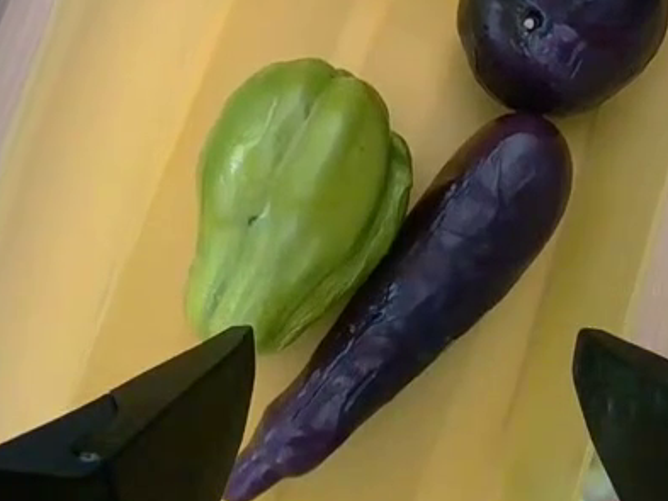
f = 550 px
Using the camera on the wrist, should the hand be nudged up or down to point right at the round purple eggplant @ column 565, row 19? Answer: In the gripper's camera frame, the direction toward the round purple eggplant @ column 565, row 19 is up.
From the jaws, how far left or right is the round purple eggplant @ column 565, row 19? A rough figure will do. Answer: The horizontal offset in the image from the tool tip to the round purple eggplant @ column 565, row 19 is 2 inches right.
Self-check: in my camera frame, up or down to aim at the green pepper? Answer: As shown by the wrist cam, the gripper reaches the green pepper in aim by moving up.
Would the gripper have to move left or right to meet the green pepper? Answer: In this image, the green pepper sits on the gripper's left.
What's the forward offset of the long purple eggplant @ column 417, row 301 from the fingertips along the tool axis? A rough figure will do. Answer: Depth-wise, along the approach, the long purple eggplant @ column 417, row 301 lies in front of the fingers by 3 inches.
